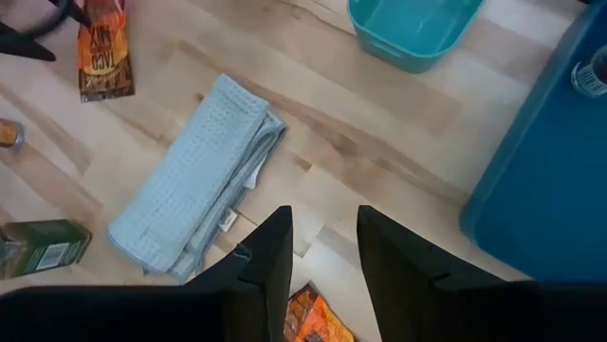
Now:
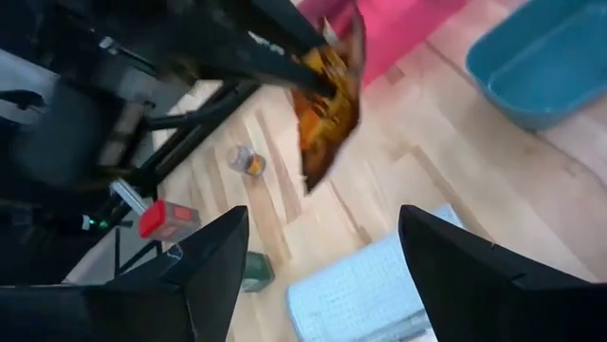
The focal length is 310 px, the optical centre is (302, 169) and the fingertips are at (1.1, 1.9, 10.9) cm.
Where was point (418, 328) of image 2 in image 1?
[240, 187]
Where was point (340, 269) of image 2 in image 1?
[154, 180]
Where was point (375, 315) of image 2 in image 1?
[199, 197]
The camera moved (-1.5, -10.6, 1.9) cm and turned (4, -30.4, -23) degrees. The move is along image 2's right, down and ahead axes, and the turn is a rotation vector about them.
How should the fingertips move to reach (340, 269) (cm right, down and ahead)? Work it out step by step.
Match in image 1: (154, 180)
Lens distortion: small
Corrected for the turn = (154, 180) rotated by (-4, 30.4, 23) degrees = (327, 178)
Parallax in y = 178 - 269 = -91 px
Pixels from centre = 178 - 169 = 9 px
Depth = (focal length * move down - pixels from centre * move ahead) / parallax = (310 * (-10.6) - 9 * 1.9) / (-91) = (-3286 - 17.1) / (-91) = -3303.1 / (-91) = 36.3 cm
Right of the camera = (x - centre x) * depth / focal length = (340 - 302) * 36.3 / 310 = 4.4 cm
Down from the camera = (y - centre y) * depth / focal length = (269 - 169) * 36.3 / 310 = 11.7 cm
From the fingertips = (right, down, depth) - fingertips = (4.4, 11.7, 36.3) - (1.1, 1.9, 10.9) = (3.3, 9.8, 25.4) cm
Is that point where the fingertips would close? no
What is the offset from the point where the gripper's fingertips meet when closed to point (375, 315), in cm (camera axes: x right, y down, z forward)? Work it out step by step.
Match in image 1: (199, 197)
Lens distortion: small
Corrected for the turn = (199, 197) rotated by (-4, 30.4, 23) degrees = (357, 209)
Parallax in y = 209 - 315 = -106 px
Pixels from centre = 209 - 169 = 40 px
Depth = (focal length * move down - pixels from centre * move ahead) / parallax = (310 * (-10.6) - 40 * 1.9) / (-106) = (-3286 - 76) / (-106) = -3362 / (-106) = 31.7 cm
Right of the camera ≈ 7.6 cm
Down from the camera ≈ 15.1 cm
From the fingertips = (right, down, depth) - fingertips = (7.6, 15.1, 31.7) - (1.1, 1.9, 10.9) = (6.5, 13.2, 20.8) cm
Is that point where the fingertips would close? no
